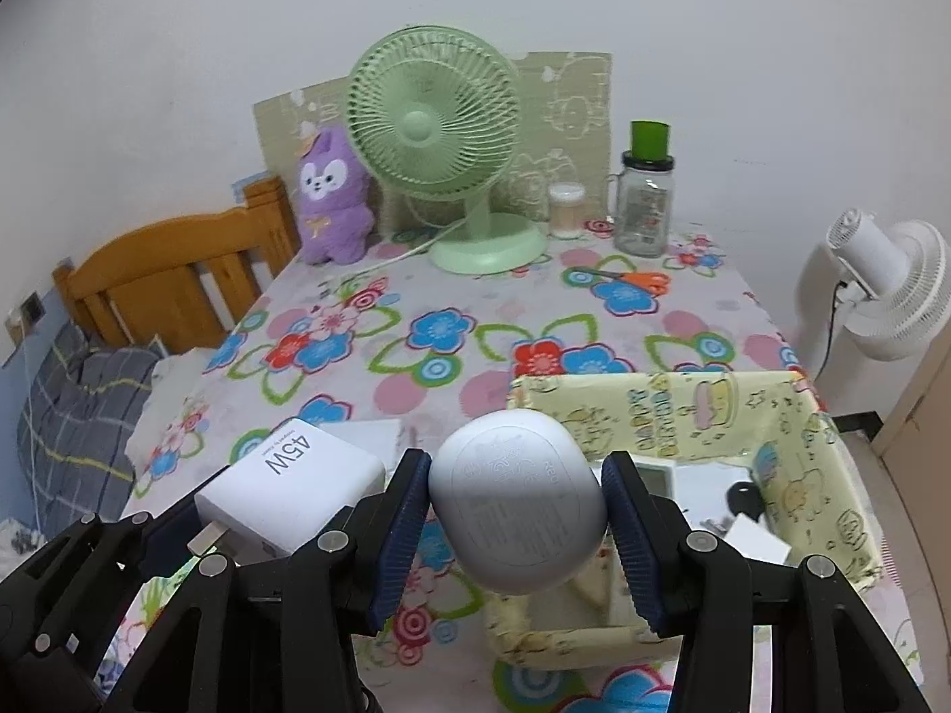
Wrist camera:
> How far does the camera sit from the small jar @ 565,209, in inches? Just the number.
23.3
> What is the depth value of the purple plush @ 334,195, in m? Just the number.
0.555
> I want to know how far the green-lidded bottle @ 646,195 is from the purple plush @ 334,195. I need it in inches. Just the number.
17.7
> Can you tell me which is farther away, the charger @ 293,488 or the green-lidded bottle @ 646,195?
green-lidded bottle
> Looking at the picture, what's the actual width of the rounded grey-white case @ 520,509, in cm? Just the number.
4.3
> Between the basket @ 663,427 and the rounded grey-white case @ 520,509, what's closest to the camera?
rounded grey-white case
